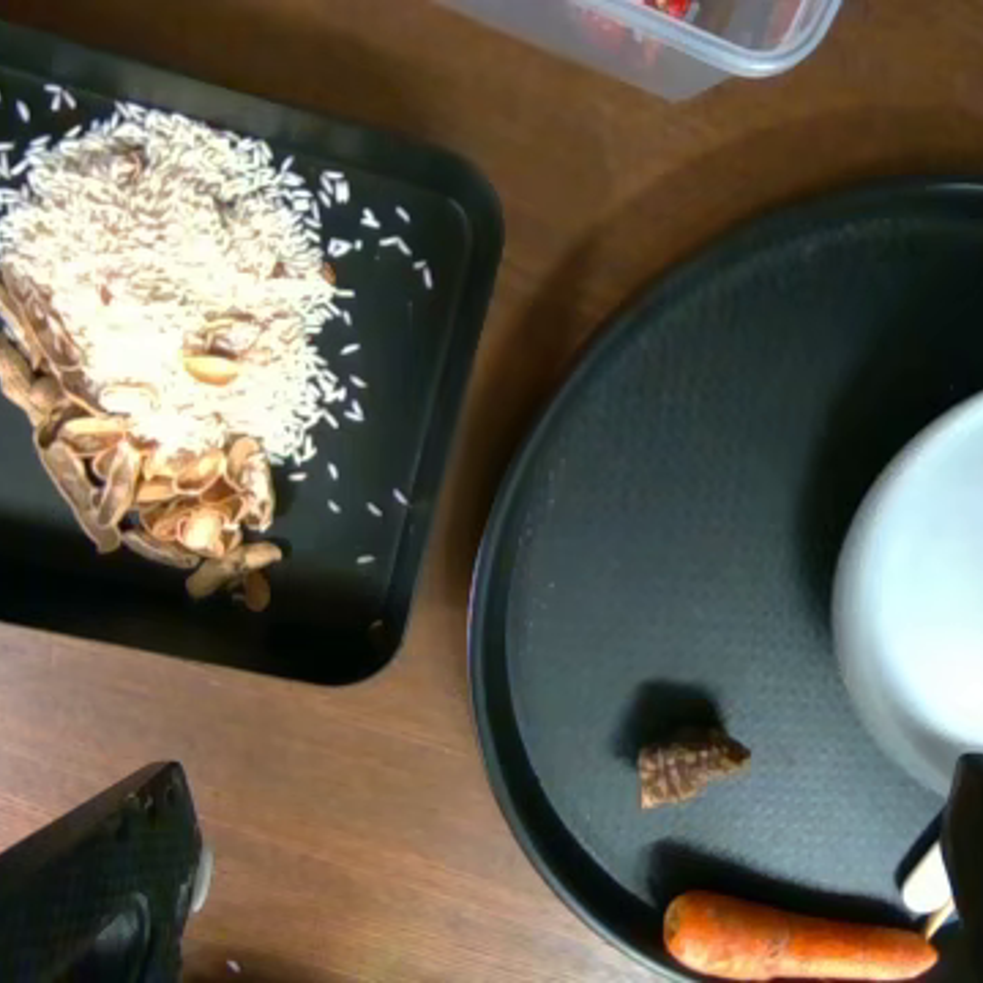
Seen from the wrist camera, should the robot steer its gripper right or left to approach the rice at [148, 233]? left
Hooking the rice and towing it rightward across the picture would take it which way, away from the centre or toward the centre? toward the centre
